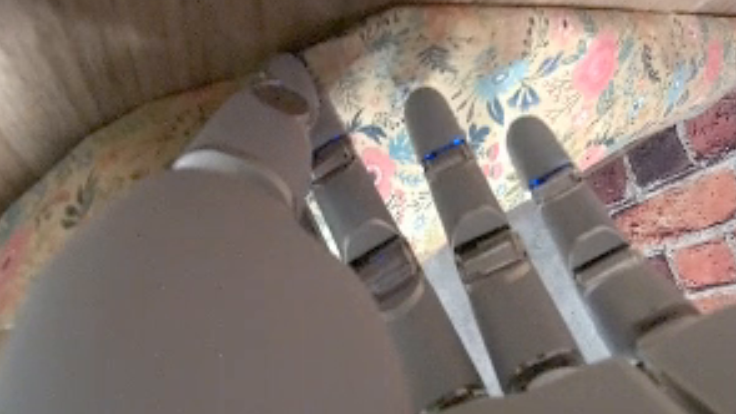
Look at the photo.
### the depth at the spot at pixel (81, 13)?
Its depth is about 10.4 centimetres.

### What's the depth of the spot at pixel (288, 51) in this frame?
14.5 centimetres, roughly.

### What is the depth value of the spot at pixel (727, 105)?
64.2 centimetres, roughly.

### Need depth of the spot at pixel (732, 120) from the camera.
I'd say 64.2 centimetres.

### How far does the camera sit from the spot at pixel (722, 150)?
66.1 centimetres, roughly.

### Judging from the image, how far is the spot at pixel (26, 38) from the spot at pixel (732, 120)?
Best guess: 72.1 centimetres.

